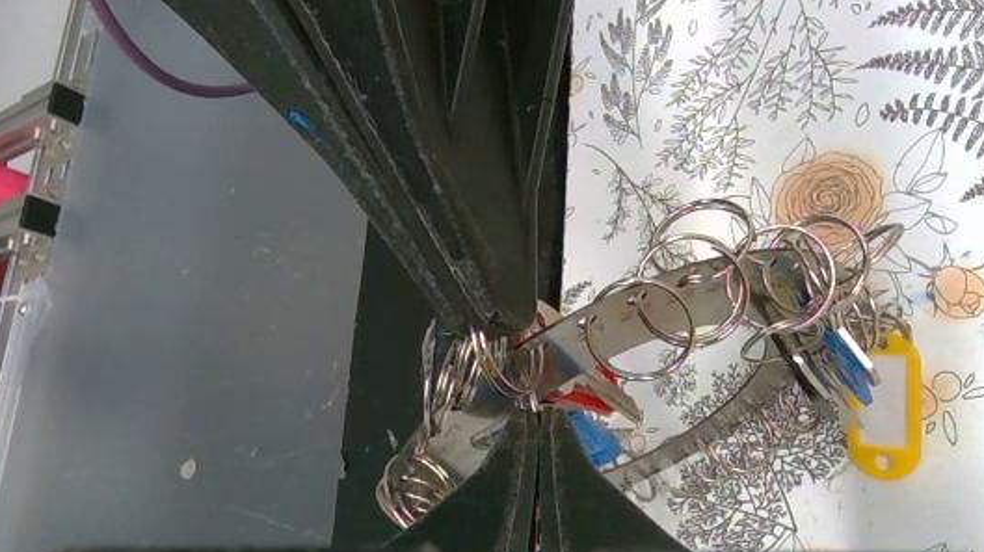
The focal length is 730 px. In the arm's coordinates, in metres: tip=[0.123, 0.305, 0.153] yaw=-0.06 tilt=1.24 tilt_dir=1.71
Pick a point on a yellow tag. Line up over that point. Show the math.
Yellow tag: at (888, 437)
Spot straight below the gripper: (742, 489)
Gap right in the picture ≈ 0.050 m
Gap up in the picture ≈ 0.014 m
Picture right, in the arm's axes = (cos(yaw), sin(yaw)) = (cos(-0.06), sin(-0.06)) = (0.998, -0.060)
Picture up, in the arm's axes = (-sin(yaw), cos(yaw)) = (0.060, 0.998)
Move = gap right × picture right + gap up × picture up = 0.050 × (0.998, -0.060) + 0.014 × (0.060, 0.998) = (0.051, 0.011) m
Target = tip + move = (0.123, 0.305) + (0.051, 0.011) = (0.174, 0.316) m
Length of the move = √(0.051² + 0.011²) = 0.052 m
Lined up to begin with (within 0.02 m)? 0.052 ≥ 0.02, so no
